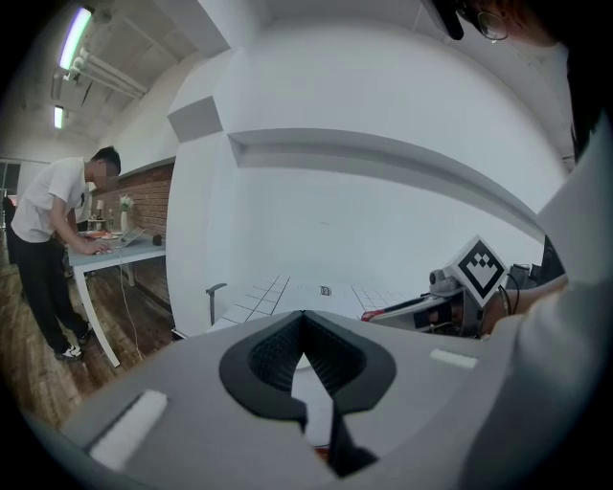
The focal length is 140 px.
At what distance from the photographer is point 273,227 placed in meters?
0.805

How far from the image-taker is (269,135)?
0.662 m

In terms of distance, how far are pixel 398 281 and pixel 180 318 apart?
148.9 centimetres

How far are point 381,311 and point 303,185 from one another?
0.721 meters

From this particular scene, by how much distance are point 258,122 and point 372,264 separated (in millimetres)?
985

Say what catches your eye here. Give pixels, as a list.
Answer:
- white shirt (43, 207)

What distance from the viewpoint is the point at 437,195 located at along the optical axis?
66.3cm

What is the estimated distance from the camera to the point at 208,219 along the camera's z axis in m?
0.662

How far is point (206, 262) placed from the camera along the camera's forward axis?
687 millimetres

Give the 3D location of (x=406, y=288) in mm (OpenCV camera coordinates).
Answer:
(602, 270, 737)

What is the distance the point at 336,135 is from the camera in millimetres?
608

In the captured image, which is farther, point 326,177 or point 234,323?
point 326,177

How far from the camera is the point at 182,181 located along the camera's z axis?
2.204 ft

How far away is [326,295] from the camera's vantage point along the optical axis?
54.3cm

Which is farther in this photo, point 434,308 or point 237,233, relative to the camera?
point 237,233

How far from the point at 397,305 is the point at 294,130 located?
0.803 m

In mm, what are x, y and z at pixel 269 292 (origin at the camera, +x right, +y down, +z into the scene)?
(-130, 178, 500)

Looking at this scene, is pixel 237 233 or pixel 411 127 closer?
pixel 411 127
